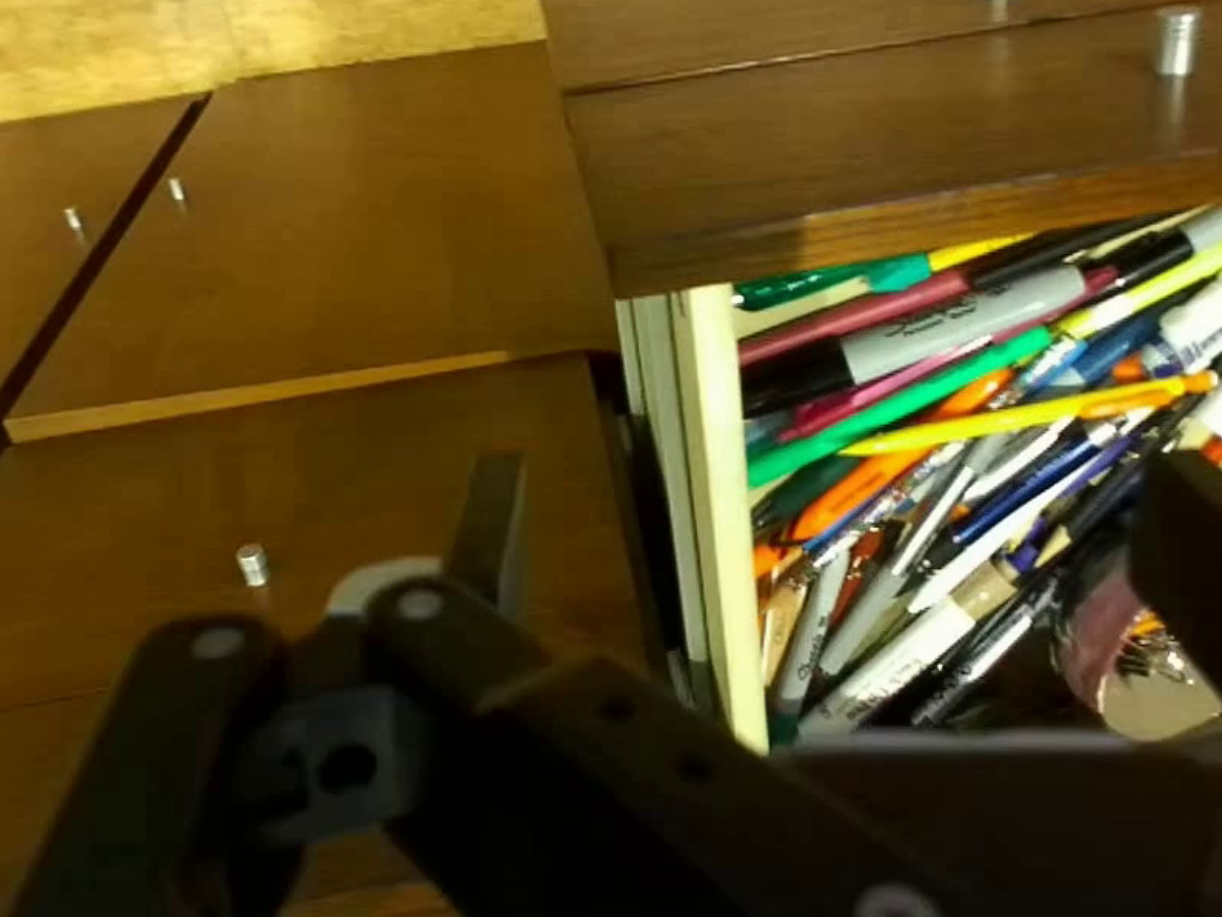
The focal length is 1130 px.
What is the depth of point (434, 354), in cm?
70.1
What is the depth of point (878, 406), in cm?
42.3
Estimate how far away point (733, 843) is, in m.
0.076
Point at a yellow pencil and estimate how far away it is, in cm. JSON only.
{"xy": [1102, 403], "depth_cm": 42.2}
